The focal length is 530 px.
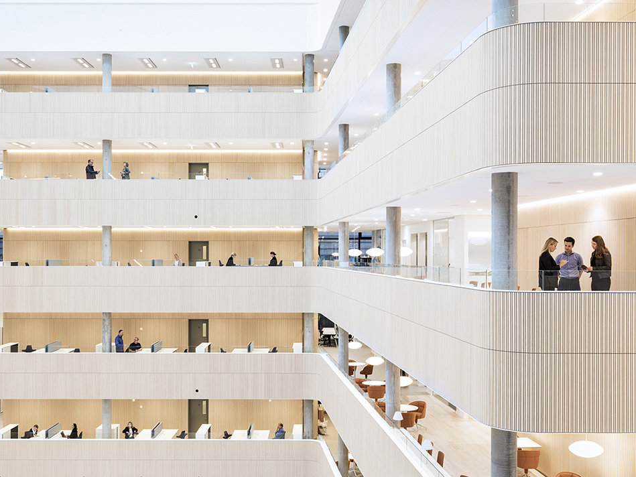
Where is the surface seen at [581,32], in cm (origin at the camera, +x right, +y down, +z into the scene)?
(352, -275, 712)

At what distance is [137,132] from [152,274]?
18.7 feet

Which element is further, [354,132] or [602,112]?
[354,132]

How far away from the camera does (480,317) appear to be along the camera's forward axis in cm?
759

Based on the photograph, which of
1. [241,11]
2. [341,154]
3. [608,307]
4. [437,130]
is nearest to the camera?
[608,307]

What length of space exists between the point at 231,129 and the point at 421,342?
14.2 meters

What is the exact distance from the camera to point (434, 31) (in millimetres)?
11150

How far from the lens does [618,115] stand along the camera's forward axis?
7096 mm

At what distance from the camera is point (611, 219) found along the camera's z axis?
1074 cm

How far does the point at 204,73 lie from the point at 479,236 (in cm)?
1390

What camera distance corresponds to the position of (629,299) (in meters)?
7.02

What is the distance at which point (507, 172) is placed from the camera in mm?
7878

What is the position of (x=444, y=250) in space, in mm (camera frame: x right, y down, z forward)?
(4761, 465, 19954)

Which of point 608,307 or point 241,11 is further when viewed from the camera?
point 241,11

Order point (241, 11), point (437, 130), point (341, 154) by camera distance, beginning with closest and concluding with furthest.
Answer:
point (437, 130)
point (341, 154)
point (241, 11)

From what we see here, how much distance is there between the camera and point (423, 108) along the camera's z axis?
9853 millimetres

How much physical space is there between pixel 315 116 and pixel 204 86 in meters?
4.88

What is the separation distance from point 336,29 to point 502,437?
15.7 m

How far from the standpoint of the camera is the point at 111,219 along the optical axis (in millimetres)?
20887

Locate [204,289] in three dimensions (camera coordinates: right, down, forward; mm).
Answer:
(-4533, 2049, 21071)

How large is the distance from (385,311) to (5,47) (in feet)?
60.8

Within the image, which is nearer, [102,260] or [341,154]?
[341,154]

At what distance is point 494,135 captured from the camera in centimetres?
742
